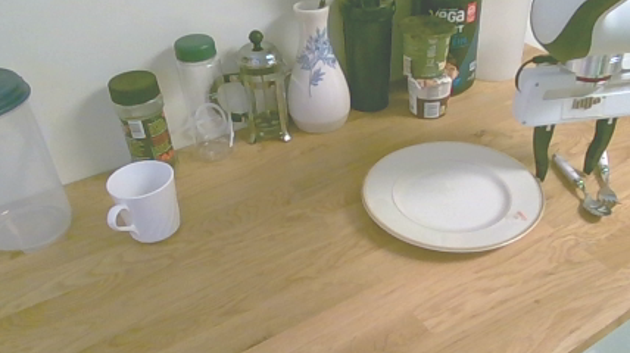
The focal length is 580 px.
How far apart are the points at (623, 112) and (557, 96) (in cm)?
11.1
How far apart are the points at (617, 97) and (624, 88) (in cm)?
1.5
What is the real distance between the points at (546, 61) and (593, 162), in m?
0.196
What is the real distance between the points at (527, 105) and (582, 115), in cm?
8.8
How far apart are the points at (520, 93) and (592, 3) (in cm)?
21.9
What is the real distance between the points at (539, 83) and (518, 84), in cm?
2.7
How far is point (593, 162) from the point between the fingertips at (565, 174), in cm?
4.4
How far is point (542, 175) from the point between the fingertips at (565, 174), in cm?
4.7
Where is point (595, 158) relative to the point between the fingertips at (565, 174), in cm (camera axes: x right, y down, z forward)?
3.9, -2.4, -1.6
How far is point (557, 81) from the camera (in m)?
0.771
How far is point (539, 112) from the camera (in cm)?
79.2
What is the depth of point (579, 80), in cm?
77.1
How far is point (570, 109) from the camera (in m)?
0.799
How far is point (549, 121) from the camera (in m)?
0.803
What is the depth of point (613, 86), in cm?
79.6
